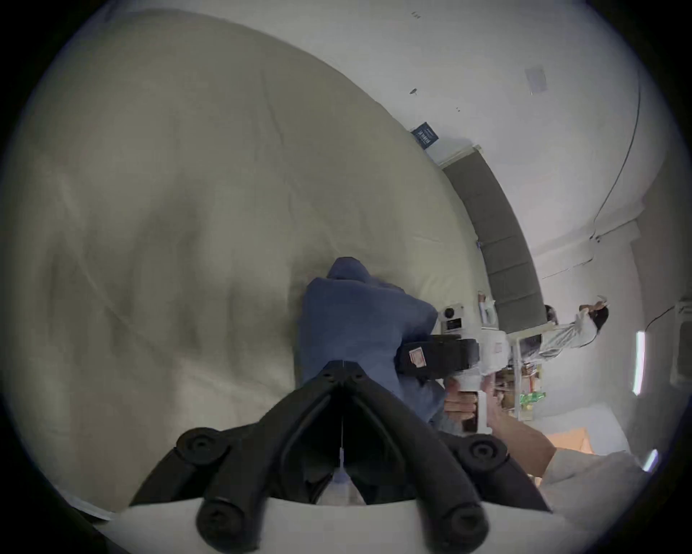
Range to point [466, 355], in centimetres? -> Around 17.7 cm.
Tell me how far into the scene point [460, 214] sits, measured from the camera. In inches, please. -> Around 35.2 in.
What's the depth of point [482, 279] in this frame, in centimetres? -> Around 81.1 cm.
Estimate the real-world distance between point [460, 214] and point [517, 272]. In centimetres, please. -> Around 42.8 cm.
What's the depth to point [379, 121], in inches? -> Around 21.9 in.
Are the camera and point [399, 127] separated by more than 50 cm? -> Yes.
